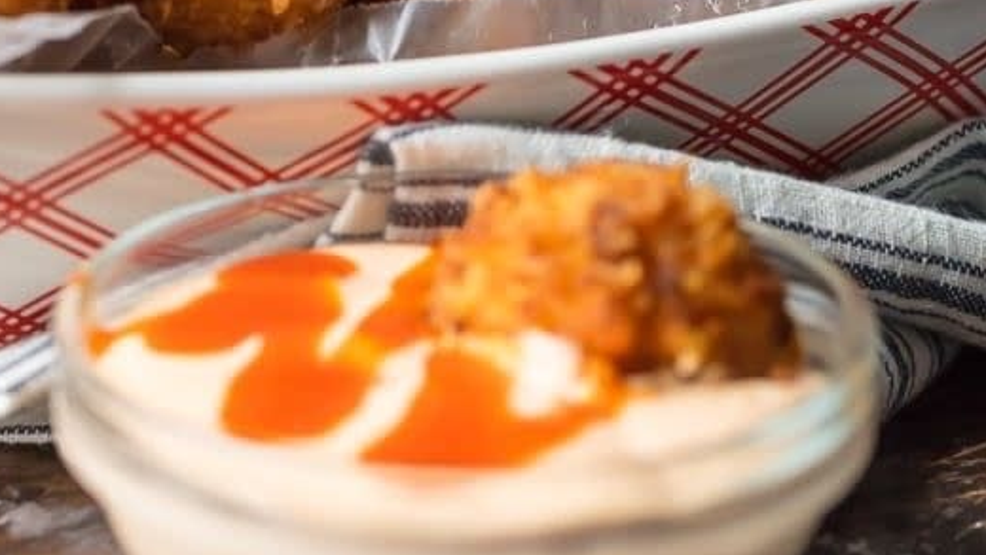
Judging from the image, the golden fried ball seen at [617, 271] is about 4.0 centimetres long.
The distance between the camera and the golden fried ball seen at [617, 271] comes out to 41.5 centimetres.
